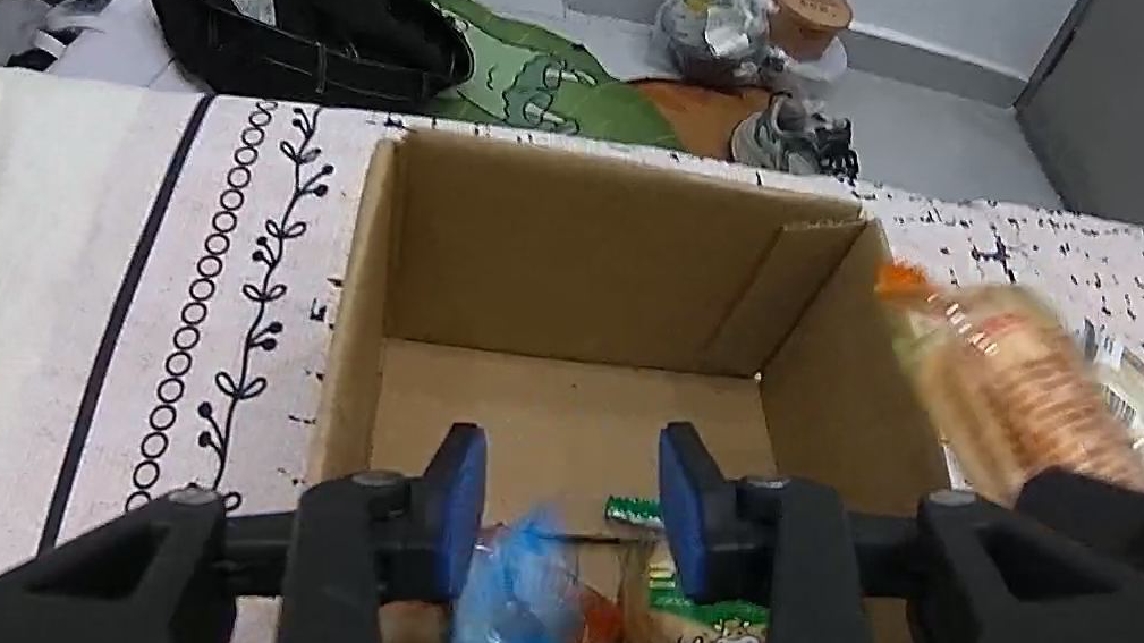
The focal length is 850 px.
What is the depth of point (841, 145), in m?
1.054
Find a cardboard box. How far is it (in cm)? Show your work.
Pixel: (561, 301)
Endpoints: (609, 594), (680, 172)
Size in pixels = sqrt((680 - 609)^2 + (594 - 172)^2) = 428 px
Real size: about 13.7 cm
Distance from the camera = focal length * real size / size in pixels = 850 * 13.7 / 428 = 27.2 cm
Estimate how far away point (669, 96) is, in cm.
123.9
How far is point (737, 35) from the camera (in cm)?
121.0
